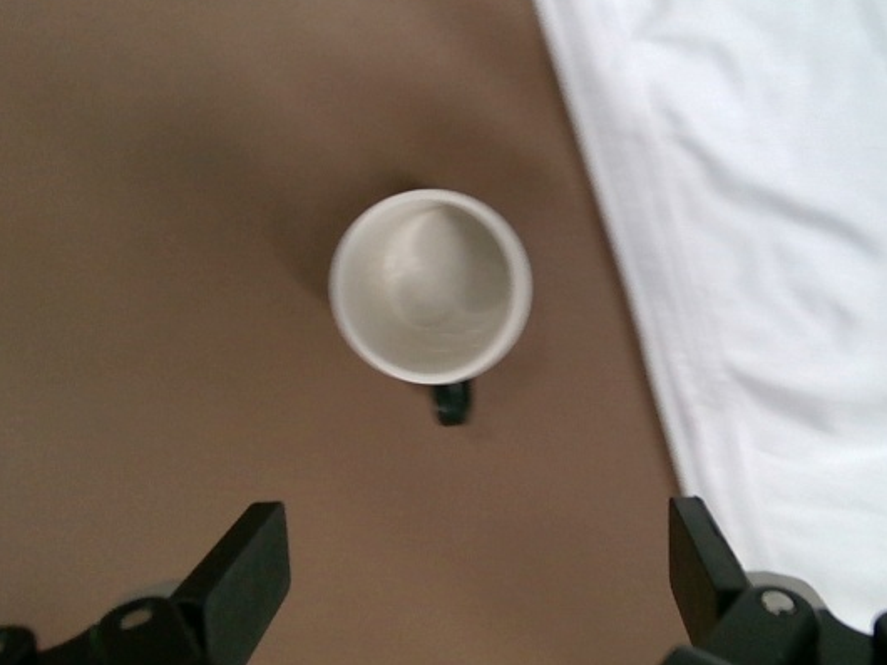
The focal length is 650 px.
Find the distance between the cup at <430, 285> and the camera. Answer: It's roughly 387 mm from the lens.
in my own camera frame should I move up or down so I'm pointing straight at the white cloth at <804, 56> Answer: Up, in the image.
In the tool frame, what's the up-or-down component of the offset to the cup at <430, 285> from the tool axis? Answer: Move 26 mm up.
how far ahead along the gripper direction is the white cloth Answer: Around 242 mm to go.
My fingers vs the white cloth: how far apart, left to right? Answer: From here, 182 mm right.
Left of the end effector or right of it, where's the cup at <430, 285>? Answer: Pretty sure it's left.
